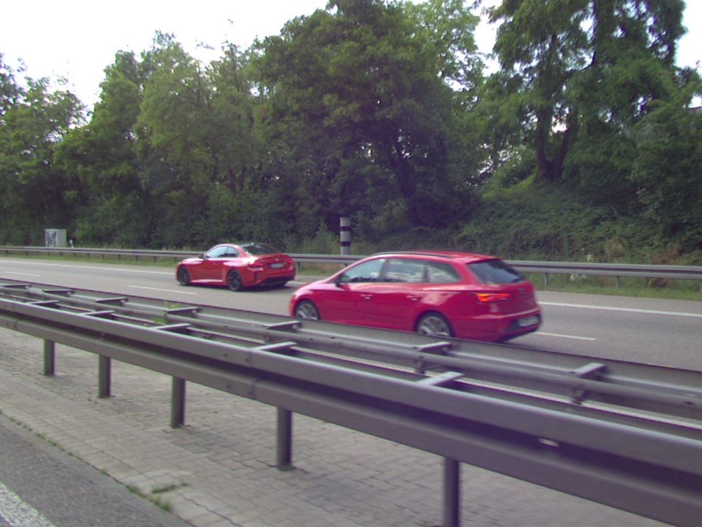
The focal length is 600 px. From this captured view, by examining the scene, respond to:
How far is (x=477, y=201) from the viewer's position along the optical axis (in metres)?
22.8

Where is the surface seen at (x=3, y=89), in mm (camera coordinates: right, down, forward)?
(-34598, -16969, 60420)

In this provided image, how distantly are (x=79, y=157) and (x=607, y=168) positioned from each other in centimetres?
3173

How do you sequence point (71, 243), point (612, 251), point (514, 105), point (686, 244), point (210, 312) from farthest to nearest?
point (71, 243) → point (514, 105) → point (612, 251) → point (686, 244) → point (210, 312)

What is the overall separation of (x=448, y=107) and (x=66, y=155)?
25909mm

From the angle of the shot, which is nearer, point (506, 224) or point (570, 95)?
point (570, 95)

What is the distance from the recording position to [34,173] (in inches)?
1704

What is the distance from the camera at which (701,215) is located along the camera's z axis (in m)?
17.3

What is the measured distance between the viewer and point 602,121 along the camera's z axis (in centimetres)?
2083

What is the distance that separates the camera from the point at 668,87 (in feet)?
62.7

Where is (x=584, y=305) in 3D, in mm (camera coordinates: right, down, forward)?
(2752, 476, 7034)

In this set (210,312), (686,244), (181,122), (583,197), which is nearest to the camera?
(210,312)

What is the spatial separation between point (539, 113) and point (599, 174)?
12.9ft

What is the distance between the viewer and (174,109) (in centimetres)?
2830

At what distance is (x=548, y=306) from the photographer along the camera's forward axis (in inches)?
285

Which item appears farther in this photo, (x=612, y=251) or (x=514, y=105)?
(x=514, y=105)

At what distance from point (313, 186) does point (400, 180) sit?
43.6 ft

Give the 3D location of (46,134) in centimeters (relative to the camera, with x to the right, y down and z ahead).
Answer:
(-2261, -938, 4512)

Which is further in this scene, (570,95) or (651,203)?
(570,95)

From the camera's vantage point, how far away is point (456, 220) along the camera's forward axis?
25.3 metres

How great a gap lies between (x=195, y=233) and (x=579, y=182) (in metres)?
21.0

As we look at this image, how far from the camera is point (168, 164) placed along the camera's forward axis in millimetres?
33851

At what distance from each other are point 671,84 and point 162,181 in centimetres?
2717
